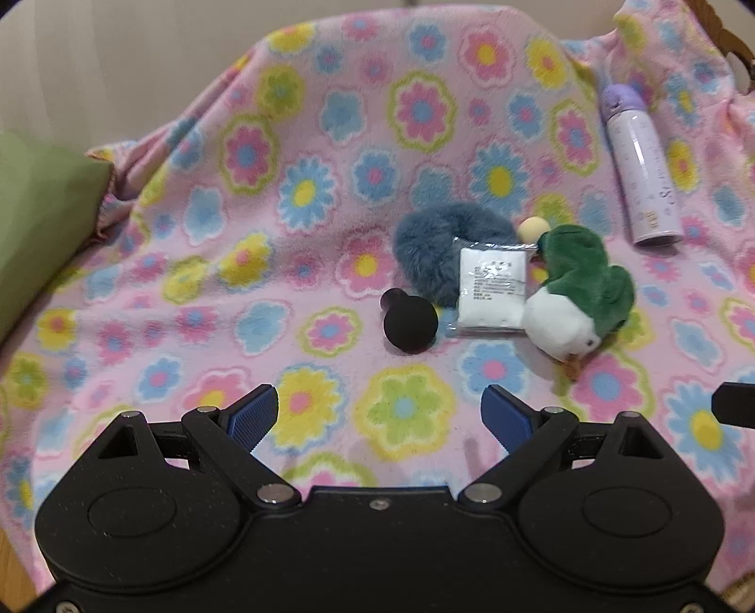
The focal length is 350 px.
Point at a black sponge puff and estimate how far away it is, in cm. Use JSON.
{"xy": [409, 323], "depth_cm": 23.8}
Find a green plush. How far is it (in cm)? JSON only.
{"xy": [585, 288], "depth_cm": 18.2}
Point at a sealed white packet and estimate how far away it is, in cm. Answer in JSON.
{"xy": [493, 288], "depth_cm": 23.2}
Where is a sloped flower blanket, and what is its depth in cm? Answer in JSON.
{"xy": [236, 236], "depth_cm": 32.4}
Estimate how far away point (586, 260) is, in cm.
18.6
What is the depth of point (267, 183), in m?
0.321
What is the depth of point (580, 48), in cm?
28.3
